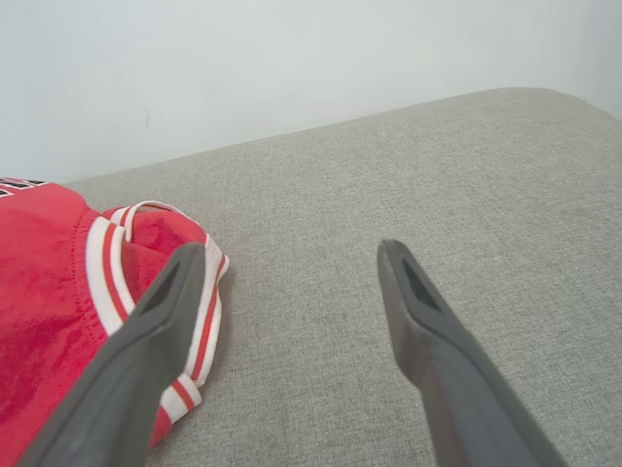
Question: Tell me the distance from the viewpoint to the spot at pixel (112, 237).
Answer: Looks like 203 mm.

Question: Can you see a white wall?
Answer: yes

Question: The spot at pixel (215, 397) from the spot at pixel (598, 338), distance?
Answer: They're about 182 mm apart.

